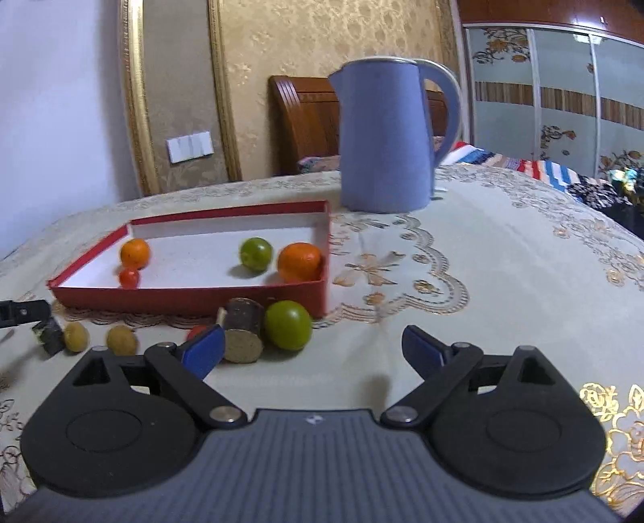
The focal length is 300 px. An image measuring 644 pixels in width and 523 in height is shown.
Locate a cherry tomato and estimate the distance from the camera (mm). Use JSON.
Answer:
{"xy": [129, 278], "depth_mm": 280}

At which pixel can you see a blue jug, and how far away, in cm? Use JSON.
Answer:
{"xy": [389, 137], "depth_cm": 38.8}

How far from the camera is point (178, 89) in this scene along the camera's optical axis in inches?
35.30

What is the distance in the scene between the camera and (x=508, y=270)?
0.254 metres

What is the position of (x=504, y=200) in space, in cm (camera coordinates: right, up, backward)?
(32.9, 9.7, -43.9)

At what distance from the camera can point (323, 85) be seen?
1.317 meters

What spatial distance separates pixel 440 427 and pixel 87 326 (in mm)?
316

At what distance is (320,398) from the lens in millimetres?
162

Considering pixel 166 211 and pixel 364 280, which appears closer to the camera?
pixel 364 280

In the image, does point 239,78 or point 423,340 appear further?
point 239,78

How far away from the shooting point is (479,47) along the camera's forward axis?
2.413 m

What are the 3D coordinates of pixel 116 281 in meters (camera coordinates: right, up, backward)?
(-0.243, -0.031, -0.310)

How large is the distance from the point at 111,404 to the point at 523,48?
3.764 m

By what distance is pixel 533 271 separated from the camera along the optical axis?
0.245m

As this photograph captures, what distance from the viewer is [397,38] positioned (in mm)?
1669

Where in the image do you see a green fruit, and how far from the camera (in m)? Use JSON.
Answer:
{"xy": [256, 250], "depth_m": 0.287}

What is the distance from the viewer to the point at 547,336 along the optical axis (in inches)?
6.66

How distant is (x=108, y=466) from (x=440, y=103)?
2659mm

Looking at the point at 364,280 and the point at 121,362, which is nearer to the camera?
the point at 121,362

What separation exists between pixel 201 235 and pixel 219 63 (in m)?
0.925

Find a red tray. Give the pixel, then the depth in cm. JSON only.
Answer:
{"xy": [189, 300], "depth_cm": 22.8}
